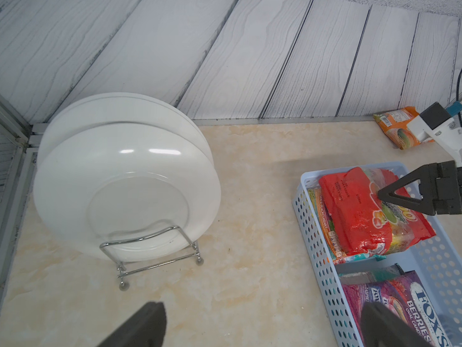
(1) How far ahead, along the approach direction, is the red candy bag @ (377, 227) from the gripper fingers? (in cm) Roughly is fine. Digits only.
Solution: 20
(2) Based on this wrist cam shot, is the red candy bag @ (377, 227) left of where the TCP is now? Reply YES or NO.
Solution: NO
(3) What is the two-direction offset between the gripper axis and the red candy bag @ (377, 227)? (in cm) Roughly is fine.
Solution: 19 right, 11 down
